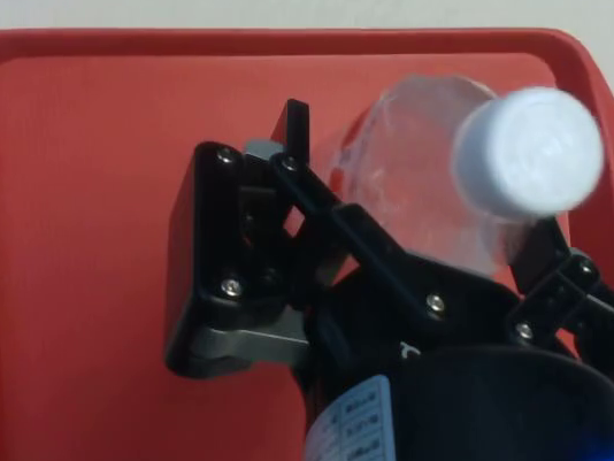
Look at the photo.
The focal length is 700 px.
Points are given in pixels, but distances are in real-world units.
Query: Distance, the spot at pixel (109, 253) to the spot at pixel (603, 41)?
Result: Close to 32 centimeters.
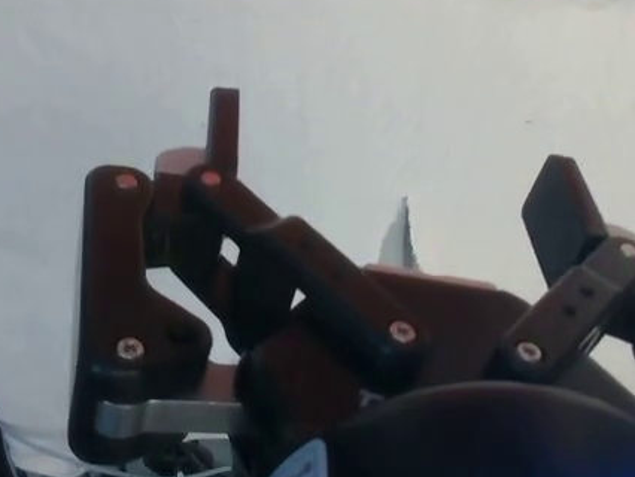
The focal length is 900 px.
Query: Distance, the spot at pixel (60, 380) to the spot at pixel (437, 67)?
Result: Close to 45 centimeters.
